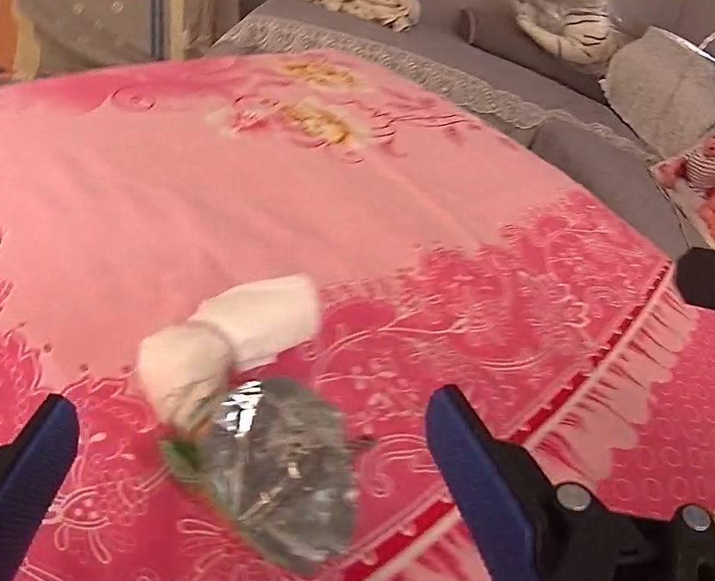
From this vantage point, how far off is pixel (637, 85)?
1.73 m
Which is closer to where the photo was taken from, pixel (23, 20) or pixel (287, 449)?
Pixel (287, 449)
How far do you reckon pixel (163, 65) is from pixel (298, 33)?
0.93 m
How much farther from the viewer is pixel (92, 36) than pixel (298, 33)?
0.31 m
